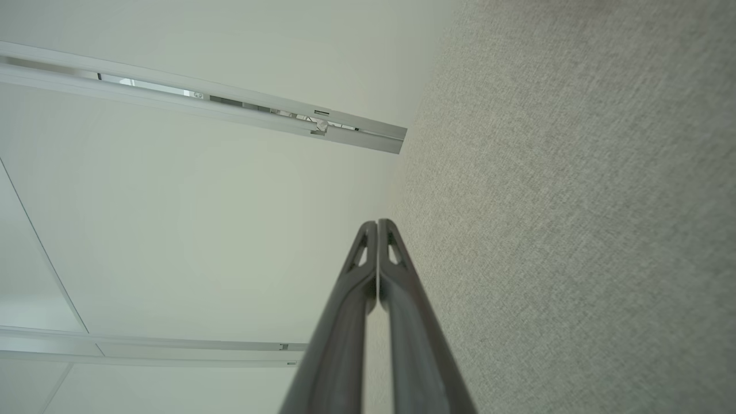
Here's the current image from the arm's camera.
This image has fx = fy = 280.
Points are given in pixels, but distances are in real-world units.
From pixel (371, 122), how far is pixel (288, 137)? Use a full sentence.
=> The straight-line distance between pixel (371, 122) and pixel (288, 137) is 216 millimetres.
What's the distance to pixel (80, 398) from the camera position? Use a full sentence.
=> The camera sees pixel (80, 398) at a depth of 986 millimetres.
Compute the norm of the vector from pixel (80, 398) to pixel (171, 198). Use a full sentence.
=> The real-world distance between pixel (80, 398) and pixel (171, 198) is approximately 922 millimetres.
